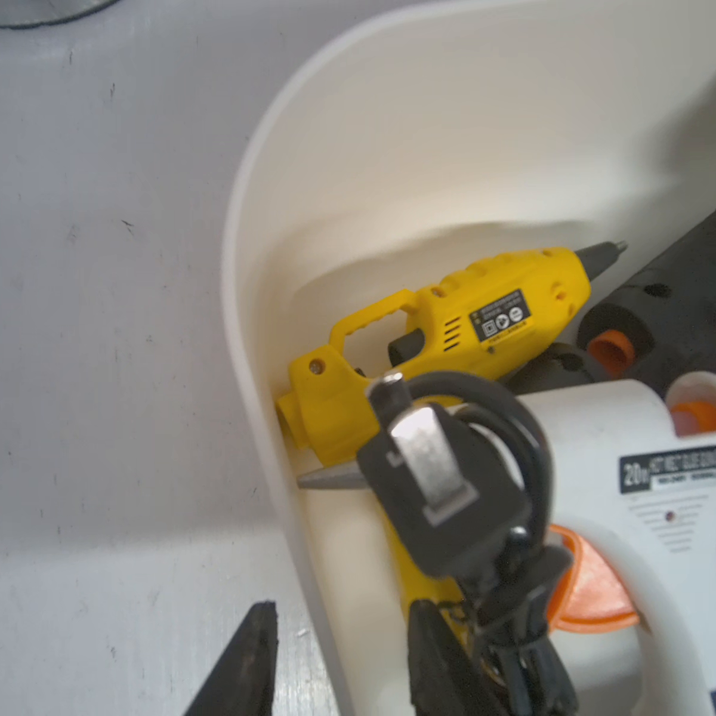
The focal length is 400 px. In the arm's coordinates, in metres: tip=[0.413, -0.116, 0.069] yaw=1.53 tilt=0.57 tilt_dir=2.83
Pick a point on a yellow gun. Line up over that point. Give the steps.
Yellow gun: at (490, 311)
Going straight down, the gripper lands at: (285, 533)
Gap right in the picture ≈ 0.059 m
Gap up in the picture ≈ 0.070 m
Picture right, in the arm's axes = (cos(yaw), sin(yaw)) = (cos(1.53), sin(1.53)) = (0.041, 0.999)
Picture up, in the arm's axes = (-sin(yaw), cos(yaw)) = (-0.999, 0.041)
Move = gap right · picture right + gap up · picture up = 0.059 · (0.041, 0.999) + 0.070 · (-0.999, 0.041) = (-0.068, 0.062) m
Target = tip + move = (0.413, -0.116) + (-0.068, 0.062) = (0.345, -0.054) m
Distance to move = √((-0.068)² + 0.062²) = 0.092 m
Already lined up (within 0.02 m)? 0.092 ≥ 0.02, so no
